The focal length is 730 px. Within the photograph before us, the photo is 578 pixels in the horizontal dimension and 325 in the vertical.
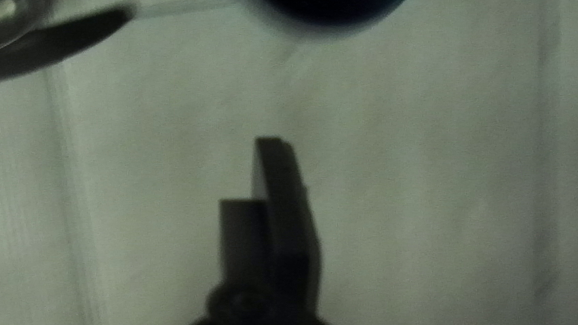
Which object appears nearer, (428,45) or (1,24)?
(1,24)

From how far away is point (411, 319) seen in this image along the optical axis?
515 mm

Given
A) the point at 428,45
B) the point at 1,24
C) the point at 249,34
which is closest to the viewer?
the point at 1,24

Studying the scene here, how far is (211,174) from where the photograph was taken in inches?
17.74

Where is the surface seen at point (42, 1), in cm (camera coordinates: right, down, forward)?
(-13.8, -9.0, 39.6)

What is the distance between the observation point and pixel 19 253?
17.04 inches

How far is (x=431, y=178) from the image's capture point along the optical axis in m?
0.489

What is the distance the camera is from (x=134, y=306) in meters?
0.461

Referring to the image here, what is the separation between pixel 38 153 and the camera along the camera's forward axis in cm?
42.0

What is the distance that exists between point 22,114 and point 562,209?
0.360m

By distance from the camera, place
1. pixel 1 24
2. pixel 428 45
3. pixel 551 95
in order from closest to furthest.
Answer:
pixel 1 24, pixel 428 45, pixel 551 95

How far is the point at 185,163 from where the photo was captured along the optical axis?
0.445 meters

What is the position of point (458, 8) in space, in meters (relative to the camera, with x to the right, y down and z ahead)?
(0.102, -0.094, 0.461)

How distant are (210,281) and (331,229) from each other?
85mm

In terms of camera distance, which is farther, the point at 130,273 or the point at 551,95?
the point at 551,95

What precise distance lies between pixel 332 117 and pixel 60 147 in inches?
6.60

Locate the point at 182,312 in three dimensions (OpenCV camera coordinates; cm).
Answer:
(-7.0, 9.7, 47.0)

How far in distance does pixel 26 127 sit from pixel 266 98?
144 millimetres

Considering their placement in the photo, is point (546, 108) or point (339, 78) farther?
point (546, 108)

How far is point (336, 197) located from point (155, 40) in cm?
15.3

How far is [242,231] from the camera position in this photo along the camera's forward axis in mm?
130

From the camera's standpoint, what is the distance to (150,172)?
440 mm

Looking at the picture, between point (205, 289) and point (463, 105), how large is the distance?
0.661 ft
